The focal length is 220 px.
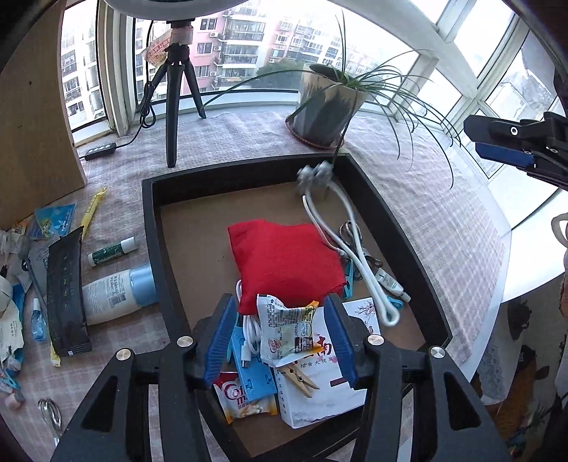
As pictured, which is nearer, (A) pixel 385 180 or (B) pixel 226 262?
(B) pixel 226 262

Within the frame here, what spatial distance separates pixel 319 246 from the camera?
236 millimetres

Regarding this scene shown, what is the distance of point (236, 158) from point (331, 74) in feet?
0.839

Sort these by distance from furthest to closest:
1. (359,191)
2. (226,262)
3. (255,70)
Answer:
(255,70)
(359,191)
(226,262)

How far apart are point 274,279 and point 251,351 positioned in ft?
0.231

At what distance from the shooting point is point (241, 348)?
7.14 inches

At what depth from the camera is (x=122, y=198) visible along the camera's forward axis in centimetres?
24.4

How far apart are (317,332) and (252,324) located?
61 mm

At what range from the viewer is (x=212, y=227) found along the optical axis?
0.261 metres

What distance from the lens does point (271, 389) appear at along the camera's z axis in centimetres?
17.3

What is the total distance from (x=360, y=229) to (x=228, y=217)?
199 millimetres

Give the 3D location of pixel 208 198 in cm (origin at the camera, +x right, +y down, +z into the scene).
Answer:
(-9.7, -5.5, 27.9)

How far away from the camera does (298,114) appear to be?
36.8 cm

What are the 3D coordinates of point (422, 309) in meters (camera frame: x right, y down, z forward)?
(0.211, 0.105, 0.262)

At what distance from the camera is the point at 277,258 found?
21.0 cm

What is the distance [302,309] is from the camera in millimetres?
176

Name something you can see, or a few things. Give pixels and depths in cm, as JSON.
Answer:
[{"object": "red pouch", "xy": [284, 259], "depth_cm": 21.1}, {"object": "black tray", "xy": [149, 227], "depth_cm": 19.2}, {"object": "massager", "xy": [334, 227], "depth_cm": 31.1}, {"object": "lotion bottle", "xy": [114, 291], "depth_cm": 16.8}, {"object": "white printed box", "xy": [320, 391], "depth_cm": 16.7}, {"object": "crinkled snack packet", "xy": [288, 332], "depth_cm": 17.1}]

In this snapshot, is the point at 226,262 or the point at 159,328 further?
the point at 226,262
